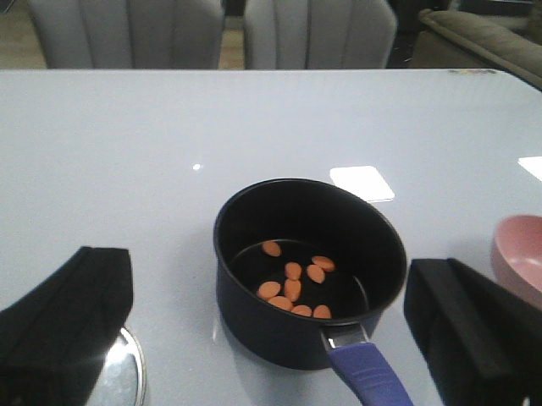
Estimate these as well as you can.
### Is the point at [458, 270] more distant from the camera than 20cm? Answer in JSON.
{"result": false}

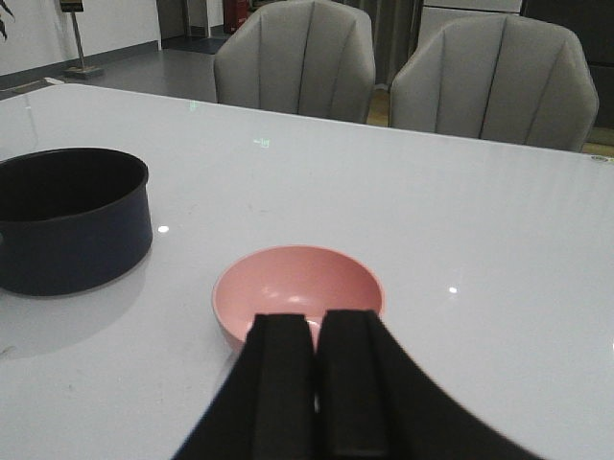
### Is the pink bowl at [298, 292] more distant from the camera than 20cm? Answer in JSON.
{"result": true}

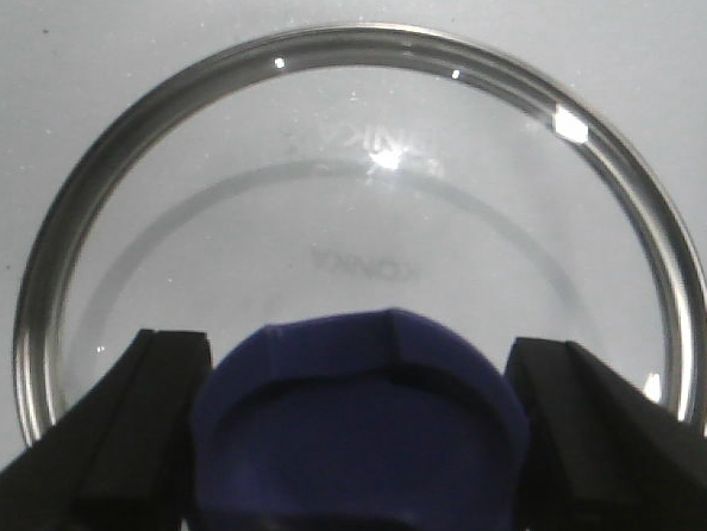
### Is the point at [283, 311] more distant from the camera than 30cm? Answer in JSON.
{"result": false}

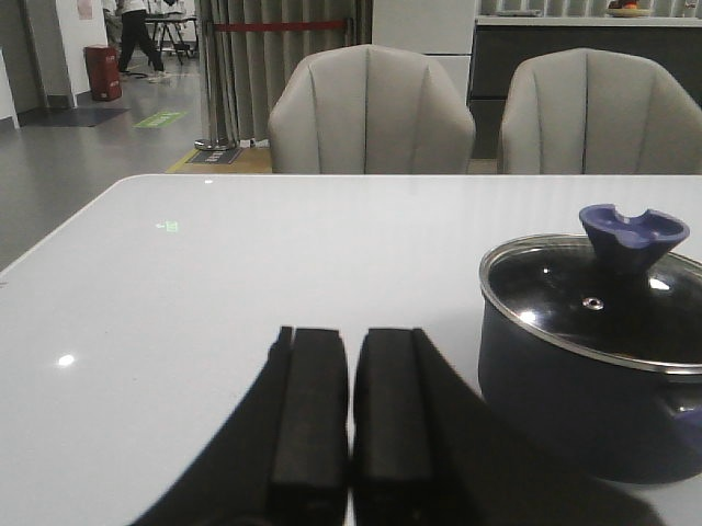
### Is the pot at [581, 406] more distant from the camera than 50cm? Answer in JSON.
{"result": false}

